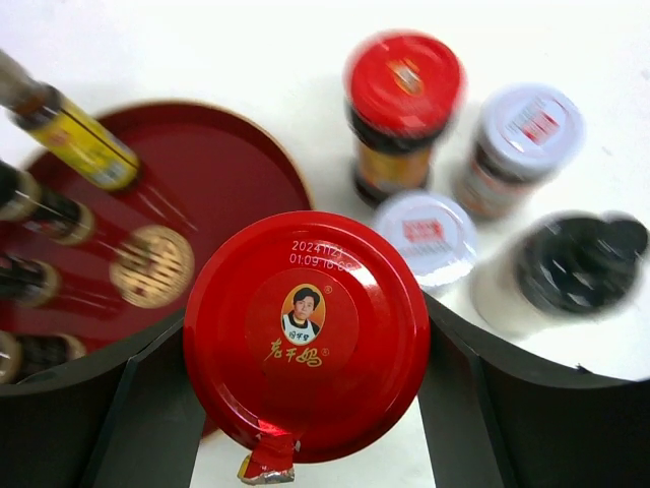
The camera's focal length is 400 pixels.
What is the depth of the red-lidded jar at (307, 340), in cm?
10.5
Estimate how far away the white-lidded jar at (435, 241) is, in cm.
23.6
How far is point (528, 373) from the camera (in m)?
0.071
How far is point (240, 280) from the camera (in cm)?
10.9
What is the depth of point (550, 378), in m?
0.065
